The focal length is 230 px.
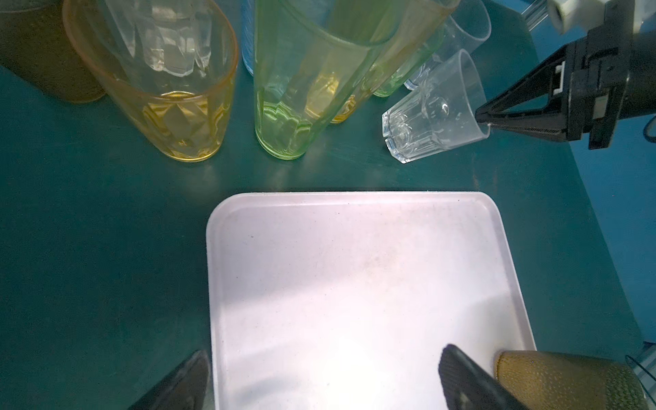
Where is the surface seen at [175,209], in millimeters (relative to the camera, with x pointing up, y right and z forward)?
(12, -124, 192)

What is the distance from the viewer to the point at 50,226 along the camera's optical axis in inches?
6.36

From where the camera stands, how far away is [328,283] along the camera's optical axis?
0.224 metres

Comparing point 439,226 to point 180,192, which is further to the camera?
point 439,226

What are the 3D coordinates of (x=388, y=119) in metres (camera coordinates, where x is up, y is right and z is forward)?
(0.120, 0.080, 0.279)

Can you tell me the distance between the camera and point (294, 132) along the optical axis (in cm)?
19.1

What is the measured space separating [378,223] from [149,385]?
0.775 ft

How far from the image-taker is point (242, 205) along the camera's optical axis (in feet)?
0.686

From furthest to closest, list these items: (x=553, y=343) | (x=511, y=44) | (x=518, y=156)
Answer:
(x=511, y=44)
(x=518, y=156)
(x=553, y=343)

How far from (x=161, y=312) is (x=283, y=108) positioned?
0.556 feet

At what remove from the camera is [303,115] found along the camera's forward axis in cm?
17.0

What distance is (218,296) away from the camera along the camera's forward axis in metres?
0.187

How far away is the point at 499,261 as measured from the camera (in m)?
0.323

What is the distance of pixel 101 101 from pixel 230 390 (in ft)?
0.793

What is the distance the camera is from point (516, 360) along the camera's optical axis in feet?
0.881

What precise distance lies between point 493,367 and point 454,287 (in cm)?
10.1

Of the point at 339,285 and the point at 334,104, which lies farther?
the point at 339,285
